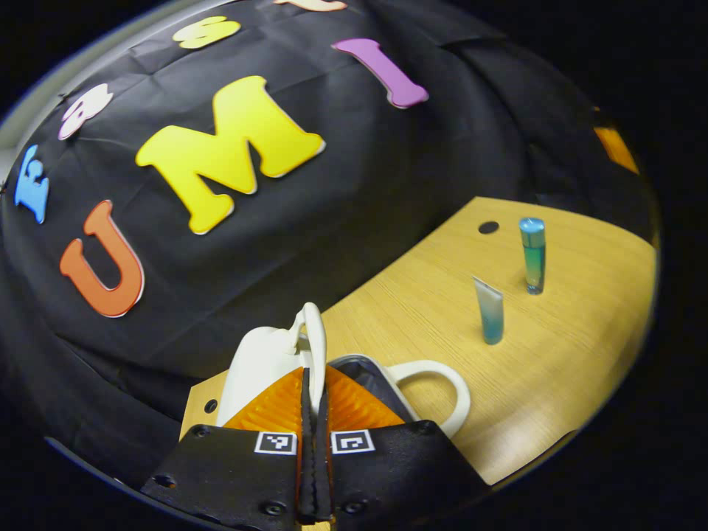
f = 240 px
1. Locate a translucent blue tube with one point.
(490,310)
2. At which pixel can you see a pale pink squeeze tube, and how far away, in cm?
no pale pink squeeze tube in this image
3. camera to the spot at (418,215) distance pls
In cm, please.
54.6
